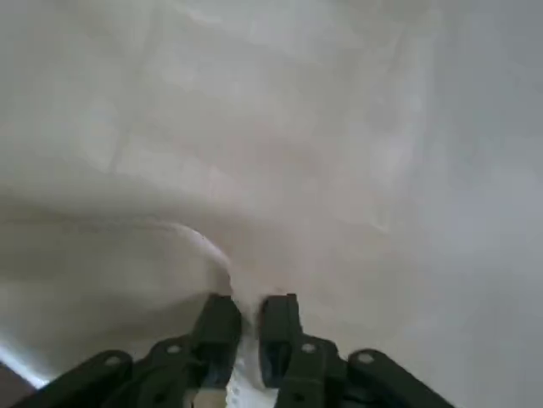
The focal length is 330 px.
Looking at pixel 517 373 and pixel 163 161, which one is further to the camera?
pixel 517 373

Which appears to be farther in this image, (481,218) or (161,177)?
(481,218)

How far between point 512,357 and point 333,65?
268mm

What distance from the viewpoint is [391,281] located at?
0.215 m

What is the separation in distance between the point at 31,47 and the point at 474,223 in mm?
277

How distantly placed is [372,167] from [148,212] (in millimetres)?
131

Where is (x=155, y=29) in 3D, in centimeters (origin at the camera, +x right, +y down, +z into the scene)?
(-5.6, -8.4, 15.4)

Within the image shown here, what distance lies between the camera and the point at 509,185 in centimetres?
24.1

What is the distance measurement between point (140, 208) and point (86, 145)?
0.122ft

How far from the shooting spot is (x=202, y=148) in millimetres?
167

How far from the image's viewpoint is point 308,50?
0.180 meters

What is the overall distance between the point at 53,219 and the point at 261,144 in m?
0.106

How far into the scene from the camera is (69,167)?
0.488ft

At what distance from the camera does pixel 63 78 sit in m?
0.145

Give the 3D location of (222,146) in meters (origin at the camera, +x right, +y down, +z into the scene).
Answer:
(-0.027, -0.032, 0.170)

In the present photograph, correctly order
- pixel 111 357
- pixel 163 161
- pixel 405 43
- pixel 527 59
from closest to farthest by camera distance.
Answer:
pixel 111 357
pixel 163 161
pixel 405 43
pixel 527 59

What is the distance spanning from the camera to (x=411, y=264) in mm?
219

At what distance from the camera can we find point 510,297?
0.255 meters

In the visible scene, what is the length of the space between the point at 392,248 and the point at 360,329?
5.6 centimetres

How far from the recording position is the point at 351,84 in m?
0.191

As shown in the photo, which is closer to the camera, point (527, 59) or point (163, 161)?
point (163, 161)

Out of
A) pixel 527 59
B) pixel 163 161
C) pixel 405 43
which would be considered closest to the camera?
pixel 163 161

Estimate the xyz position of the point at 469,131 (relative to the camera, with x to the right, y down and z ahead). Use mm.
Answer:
(134, -52, 223)
